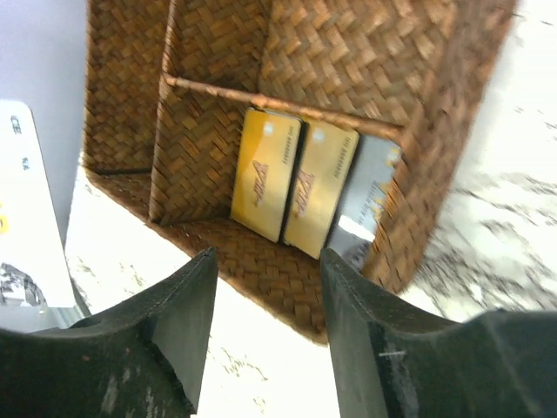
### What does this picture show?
A dark gripper is held over a brown woven organizer with compartments, one of which holds two yellowish flat items and a grey one, on a pale marbled surface.

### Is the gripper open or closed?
The gripper is open, with a gap between its two fingers.

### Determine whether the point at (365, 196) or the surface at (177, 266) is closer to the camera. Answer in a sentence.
The point at (365, 196) is closest.

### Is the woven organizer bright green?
No, the woven organizer is brown.

